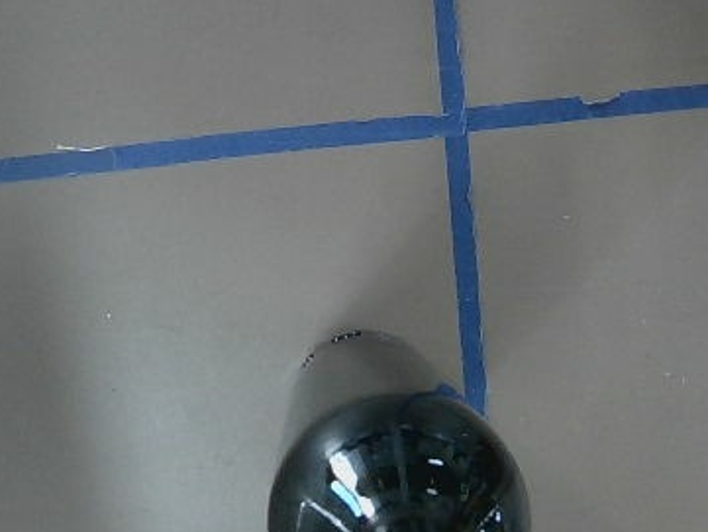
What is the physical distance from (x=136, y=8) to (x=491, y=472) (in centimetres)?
24.6

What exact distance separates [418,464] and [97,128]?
0.730ft

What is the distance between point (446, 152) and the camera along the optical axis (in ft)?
1.266

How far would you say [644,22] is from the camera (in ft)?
1.266

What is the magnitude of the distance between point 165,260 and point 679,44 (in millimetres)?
235

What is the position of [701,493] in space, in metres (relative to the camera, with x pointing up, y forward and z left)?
(-0.103, 0.404, -0.157)

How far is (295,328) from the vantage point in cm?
38.9

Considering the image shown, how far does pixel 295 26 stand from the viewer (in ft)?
1.243

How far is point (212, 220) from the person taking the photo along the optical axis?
384mm

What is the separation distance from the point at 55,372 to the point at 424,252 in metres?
0.166

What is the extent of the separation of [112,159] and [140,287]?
0.177 ft

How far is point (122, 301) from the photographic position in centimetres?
38.5

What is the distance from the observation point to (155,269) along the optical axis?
15.12 inches

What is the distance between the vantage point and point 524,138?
387 millimetres

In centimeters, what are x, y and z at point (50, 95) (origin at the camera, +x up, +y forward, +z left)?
(7.0, 37.6, 12.4)

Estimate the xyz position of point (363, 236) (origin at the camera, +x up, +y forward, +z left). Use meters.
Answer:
(0.012, 0.387, -0.004)

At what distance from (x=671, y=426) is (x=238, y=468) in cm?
19.3

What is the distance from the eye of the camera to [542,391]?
0.396 metres
